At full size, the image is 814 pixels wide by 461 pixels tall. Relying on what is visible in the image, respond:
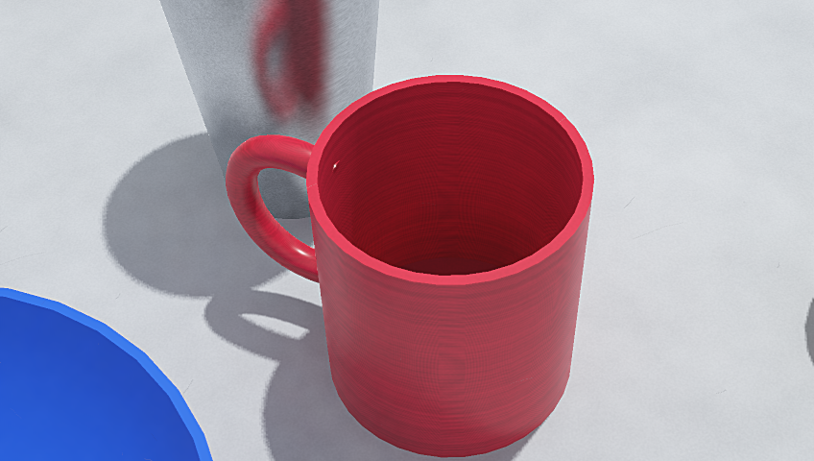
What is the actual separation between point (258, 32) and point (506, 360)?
119mm

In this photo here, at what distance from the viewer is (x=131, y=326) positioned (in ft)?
1.352

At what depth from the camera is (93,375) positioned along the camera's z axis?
347 mm

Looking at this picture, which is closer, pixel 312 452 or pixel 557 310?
pixel 557 310

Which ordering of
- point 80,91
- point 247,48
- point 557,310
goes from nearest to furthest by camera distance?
point 557,310 < point 247,48 < point 80,91

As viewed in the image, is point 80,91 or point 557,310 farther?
point 80,91

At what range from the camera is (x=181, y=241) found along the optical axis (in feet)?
1.429

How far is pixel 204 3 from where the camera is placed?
14.07 inches

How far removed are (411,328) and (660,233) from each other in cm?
13.7

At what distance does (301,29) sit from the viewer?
1.199 feet

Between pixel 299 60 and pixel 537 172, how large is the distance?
79 millimetres

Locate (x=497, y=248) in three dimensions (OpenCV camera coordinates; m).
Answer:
(0.030, 0.006, 0.412)

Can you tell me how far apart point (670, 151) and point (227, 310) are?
172 mm

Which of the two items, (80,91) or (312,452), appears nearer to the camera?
(312,452)

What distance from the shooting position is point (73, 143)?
469 millimetres

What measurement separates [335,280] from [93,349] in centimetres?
7.0

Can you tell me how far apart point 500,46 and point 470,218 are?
11.7 cm

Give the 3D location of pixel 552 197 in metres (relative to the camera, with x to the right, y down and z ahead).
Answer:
(0.044, -0.010, 0.372)

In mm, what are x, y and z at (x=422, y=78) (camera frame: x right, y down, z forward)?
(5, -44, 362)

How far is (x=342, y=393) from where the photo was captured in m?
0.386

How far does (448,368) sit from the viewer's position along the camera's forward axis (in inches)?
13.40

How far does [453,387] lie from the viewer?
1.140 ft

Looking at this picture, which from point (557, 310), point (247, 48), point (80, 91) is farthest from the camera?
point (80, 91)
